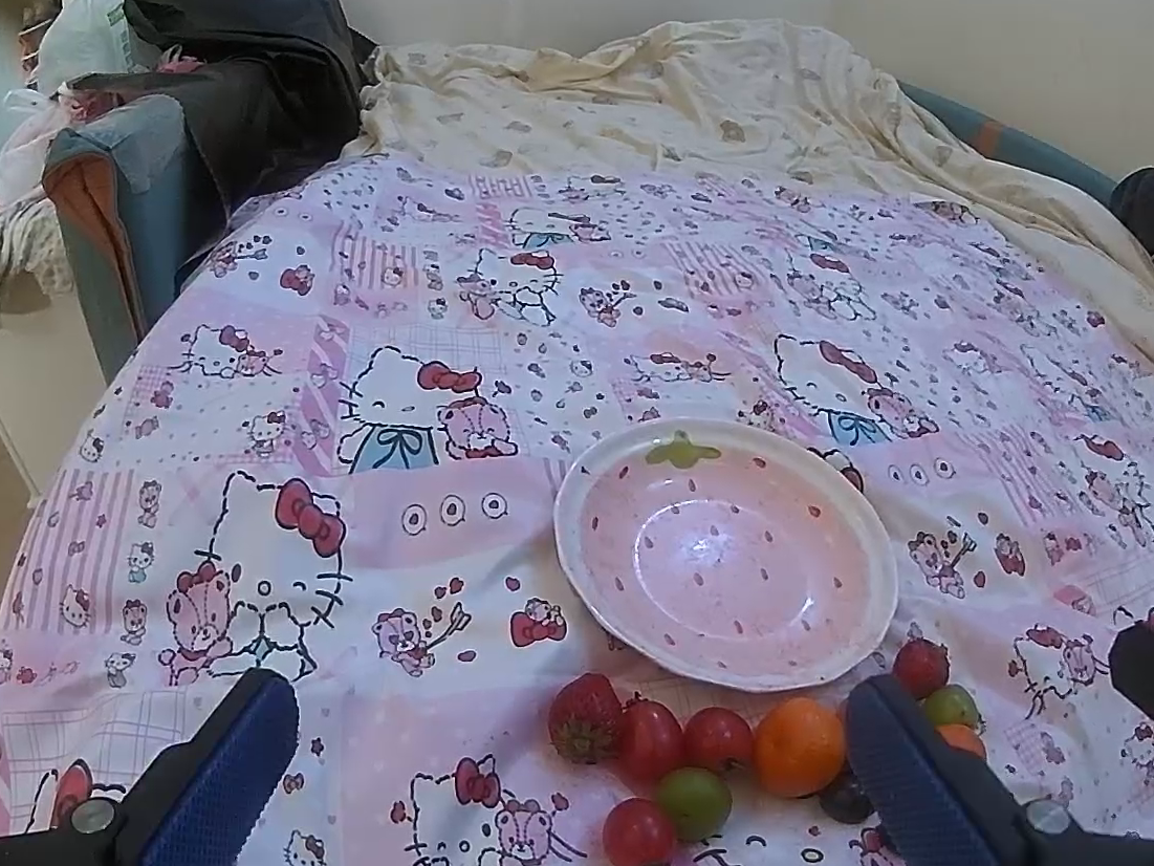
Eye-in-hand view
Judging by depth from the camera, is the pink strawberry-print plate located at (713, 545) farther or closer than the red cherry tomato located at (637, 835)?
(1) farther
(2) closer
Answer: 1
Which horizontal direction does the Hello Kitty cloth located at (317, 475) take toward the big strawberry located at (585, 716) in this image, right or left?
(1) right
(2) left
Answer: 1
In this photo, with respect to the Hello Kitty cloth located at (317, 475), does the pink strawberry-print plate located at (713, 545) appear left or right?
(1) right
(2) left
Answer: 1
